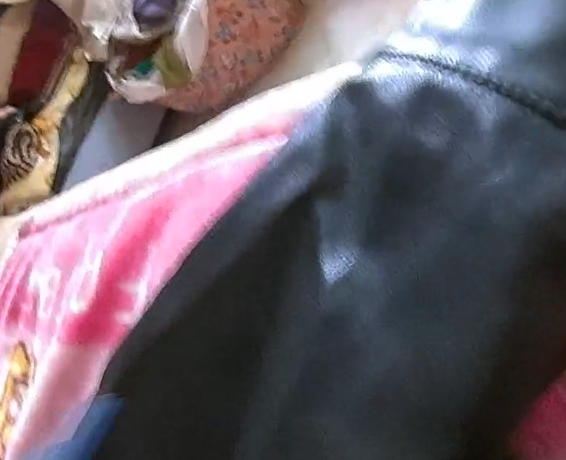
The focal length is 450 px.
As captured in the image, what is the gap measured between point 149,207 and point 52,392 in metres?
0.133

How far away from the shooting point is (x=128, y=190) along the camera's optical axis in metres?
0.278

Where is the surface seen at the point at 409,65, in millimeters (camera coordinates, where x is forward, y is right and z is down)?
(83, 25, -33)

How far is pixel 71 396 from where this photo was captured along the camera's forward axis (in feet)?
0.753

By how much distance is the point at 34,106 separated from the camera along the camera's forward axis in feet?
4.225

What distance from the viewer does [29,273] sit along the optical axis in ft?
1.458

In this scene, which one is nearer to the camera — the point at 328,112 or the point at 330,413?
the point at 330,413

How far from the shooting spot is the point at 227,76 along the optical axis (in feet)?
3.888

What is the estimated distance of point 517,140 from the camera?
0.064 meters

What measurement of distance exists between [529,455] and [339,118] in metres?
0.084

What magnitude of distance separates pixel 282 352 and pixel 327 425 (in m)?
0.020

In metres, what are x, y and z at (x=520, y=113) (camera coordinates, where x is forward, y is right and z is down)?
(0.062, 0.037, -0.019)

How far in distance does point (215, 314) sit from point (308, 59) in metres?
1.114

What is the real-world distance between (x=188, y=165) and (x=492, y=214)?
7.31 inches

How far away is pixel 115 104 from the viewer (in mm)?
1350

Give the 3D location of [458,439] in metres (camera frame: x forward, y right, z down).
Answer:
(0.065, 0.030, 0.034)

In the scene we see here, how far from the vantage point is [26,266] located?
465 mm

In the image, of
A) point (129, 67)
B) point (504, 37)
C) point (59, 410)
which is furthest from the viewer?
point (129, 67)

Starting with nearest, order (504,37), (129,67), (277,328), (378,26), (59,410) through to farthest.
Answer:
(504,37) → (277,328) → (59,410) → (378,26) → (129,67)

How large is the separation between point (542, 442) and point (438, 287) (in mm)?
43

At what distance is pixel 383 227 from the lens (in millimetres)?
84

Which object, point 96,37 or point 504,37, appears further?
point 96,37
